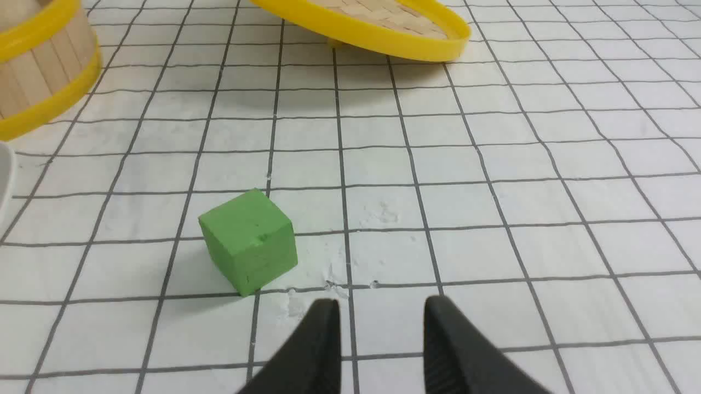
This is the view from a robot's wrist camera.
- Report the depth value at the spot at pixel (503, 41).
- ~47.8 centimetres
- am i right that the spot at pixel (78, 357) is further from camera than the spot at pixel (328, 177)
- no
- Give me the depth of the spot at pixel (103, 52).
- ~44.8 centimetres
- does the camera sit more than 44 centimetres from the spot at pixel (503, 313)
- no
